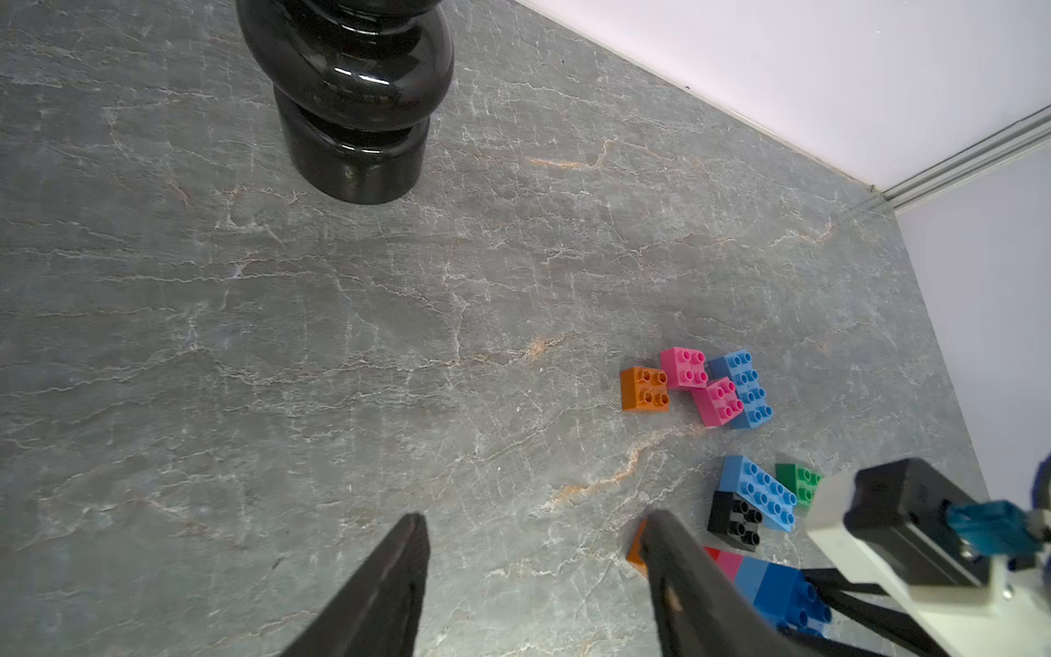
Q: How broad is the pink square at (680,361), in centimeters? Round it.
A: 4 centimetres
Q: What's the distance to the black pot at (356,60) from the camera position, in centimeters? Round it.
A: 18 centimetres
